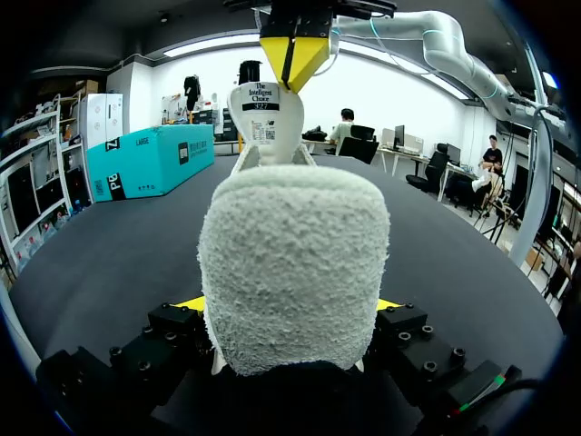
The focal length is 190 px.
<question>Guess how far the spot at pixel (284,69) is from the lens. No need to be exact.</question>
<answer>0.09 meters</answer>
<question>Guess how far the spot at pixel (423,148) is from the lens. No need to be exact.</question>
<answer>3.05 meters</answer>
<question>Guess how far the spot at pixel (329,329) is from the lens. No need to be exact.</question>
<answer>0.05 meters</answer>
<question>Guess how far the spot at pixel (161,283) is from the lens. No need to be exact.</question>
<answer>0.15 meters</answer>
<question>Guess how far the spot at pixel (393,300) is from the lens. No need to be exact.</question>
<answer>0.15 meters</answer>
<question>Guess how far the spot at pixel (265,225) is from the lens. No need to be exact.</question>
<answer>0.04 meters</answer>
